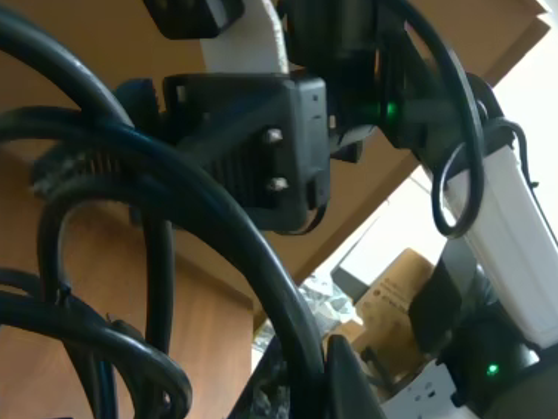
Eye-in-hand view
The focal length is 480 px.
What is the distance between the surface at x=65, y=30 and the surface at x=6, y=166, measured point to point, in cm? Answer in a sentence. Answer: The straight-line distance between the surface at x=65, y=30 and the surface at x=6, y=166 is 25.5cm.
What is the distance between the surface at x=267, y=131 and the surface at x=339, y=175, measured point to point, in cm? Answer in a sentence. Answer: The straight-line distance between the surface at x=267, y=131 and the surface at x=339, y=175 is 73.4cm.
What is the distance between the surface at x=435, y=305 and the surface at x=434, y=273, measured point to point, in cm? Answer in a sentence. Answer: The straight-line distance between the surface at x=435, y=305 and the surface at x=434, y=273 is 18.9cm.
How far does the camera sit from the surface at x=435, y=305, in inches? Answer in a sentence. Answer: The surface at x=435, y=305 has a depth from the camera of 95.7in.
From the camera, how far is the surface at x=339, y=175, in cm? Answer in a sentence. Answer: From where the picture was taken, the surface at x=339, y=175 is about 92.6cm away.
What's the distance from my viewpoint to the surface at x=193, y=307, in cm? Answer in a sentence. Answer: In camera coordinates, the surface at x=193, y=307 has a depth of 89.2cm.
